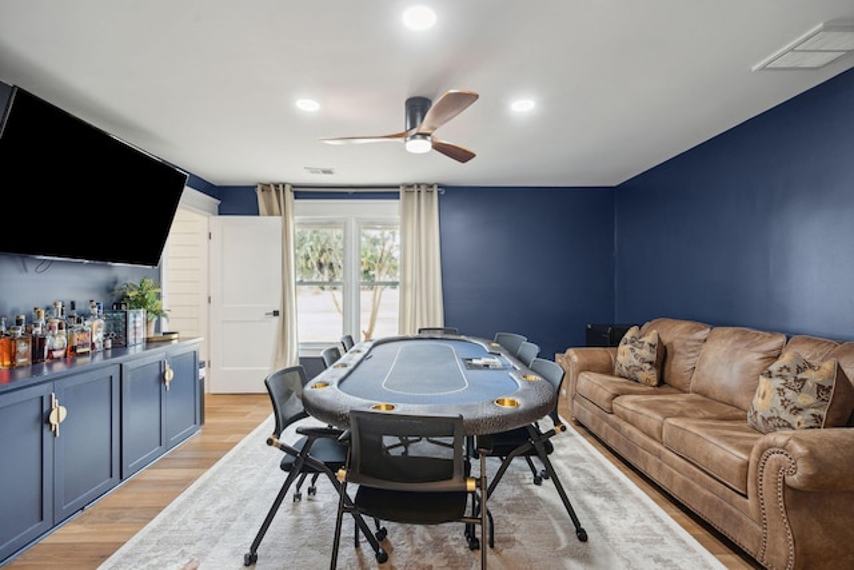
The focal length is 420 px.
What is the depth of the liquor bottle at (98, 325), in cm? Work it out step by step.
Opposite edges: (95, 300), (99, 351)
Physical span ≈ 35.5 cm
Span in the image = √((99 − 95)² + (351 − 300)²) = 51 px
Depth = focal length × physical span ÷ span in the image = 420 × 35.5 ÷ 51 = 292.4 cm
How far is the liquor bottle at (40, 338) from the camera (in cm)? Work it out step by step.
Opposite edges: (39, 307), (39, 362)
Physical span ≈ 32.6 cm
Span in the image = 362 − 307 = 55 px
Depth = focal length × physical span ÷ span in the image = 420 × 32.6 ÷ 55 = 248.9 cm
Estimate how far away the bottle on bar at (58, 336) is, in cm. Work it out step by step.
Opposite edges: (57, 318), (57, 358)
Physical span ≈ 24.6 cm
Span in the image = 358 − 318 = 40 px
Depth = focal length × physical span ÷ span in the image = 420 × 24.6 ÷ 40 = 258.3 cm
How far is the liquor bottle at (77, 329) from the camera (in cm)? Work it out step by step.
Opposite edges: (71, 307), (71, 357)
Physical span ≈ 32.6 cm
Span in the image = 357 − 307 = 50 px
Depth = focal length × physical span ÷ span in the image = 420 × 32.6 ÷ 50 = 273.8 cm
